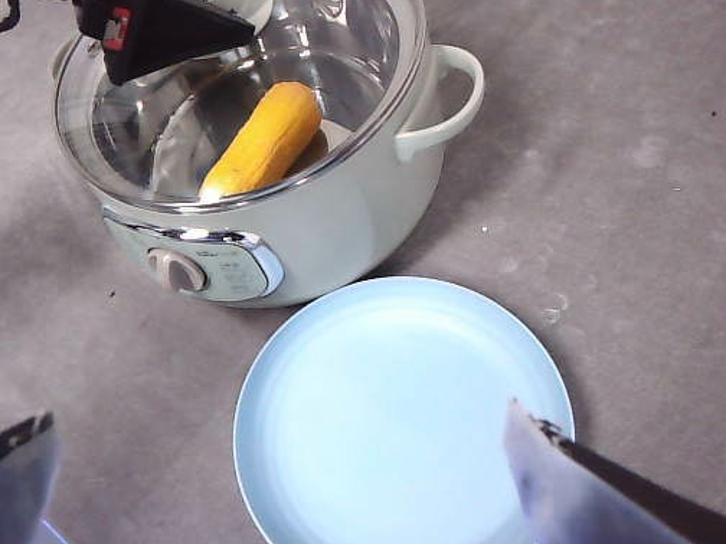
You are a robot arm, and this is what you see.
Before approaching the corn seen at [284, 120], the arm must first move 0.2 cm left and 3.0 cm up.
Getting the TCP in line with the plate seen at [389, 475] takes 6.2 cm right and 16.5 cm down.
Taken left-right from the claw, the lid seen at [342, 33] is located 4.0 cm right.
In the wrist camera image, the vertical offset of the lid seen at [342, 33] from the gripper's pointing line is 8.5 cm up.
